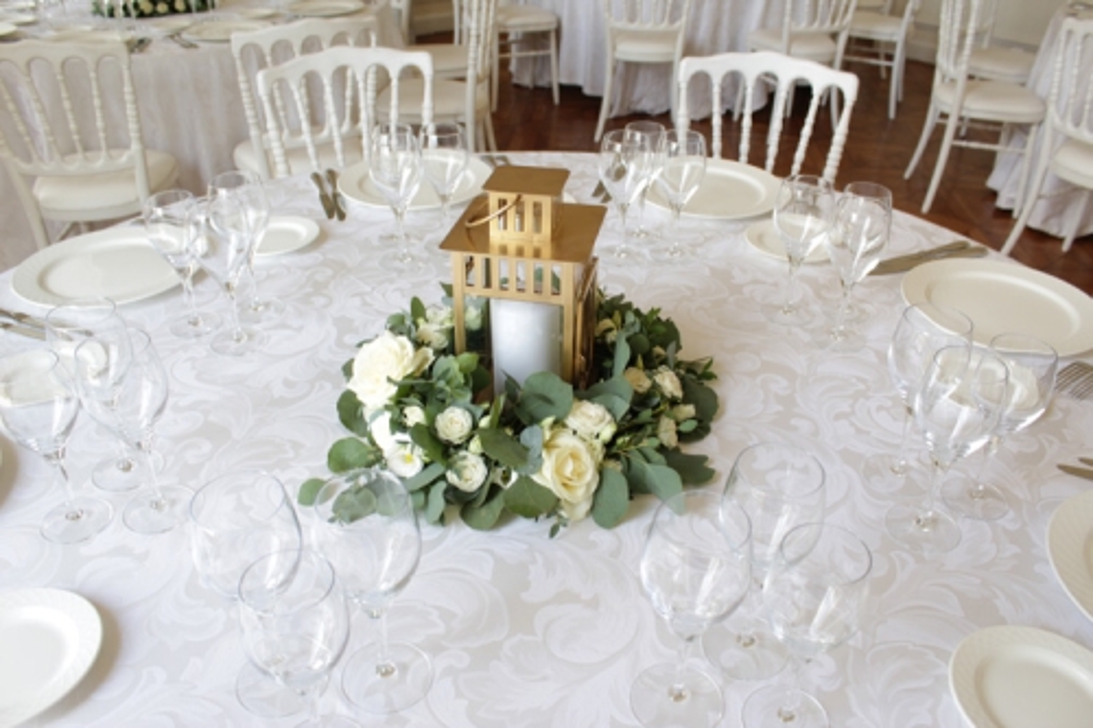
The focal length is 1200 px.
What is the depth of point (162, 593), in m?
1.269
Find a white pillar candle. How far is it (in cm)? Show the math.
Pixel: (525, 339)
Endpoints: (519, 381), (530, 304)
Span in the image = sqrt((530 - 519)^2 + (381 - 304)^2) = 78 px
Actual span: about 9.1 cm
Depth = focal length * actual span / span in the image = 1200 * 9.1 / 78 = 140.0 cm
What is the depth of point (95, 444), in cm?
149.2
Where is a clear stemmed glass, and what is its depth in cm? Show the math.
Pixel: (374, 582)
Endpoints: (359, 471), (392, 711)
Span in the image = sqrt((392 - 359)^2 + (711 - 471)^2) = 242 px
Actual span: about 24.0 cm
Depth = focal length * actual span / span in the image = 1200 * 24.0 / 242 = 119.0 cm
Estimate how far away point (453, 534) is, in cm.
134.3
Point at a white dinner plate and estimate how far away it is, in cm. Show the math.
Pixel: (95, 269)
Endpoints: (12, 278), (167, 263)
Span in the image = sqrt((167 - 12)^2 + (278 - 263)^2) = 156 px
Actual span: about 23.8 cm
Depth = focal length * actual span / span in the image = 1200 * 23.8 / 156 = 183.1 cm
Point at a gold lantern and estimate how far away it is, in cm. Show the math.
Pixel: (530, 272)
Endpoints: (512, 167), (545, 368)
Span in the image = sqrt((545 - 512)^2 + (368 - 167)^2) = 204 px
Actual span: about 23.4 cm
Depth = focal length * actual span / span in the image = 1200 * 23.4 / 204 = 137.6 cm
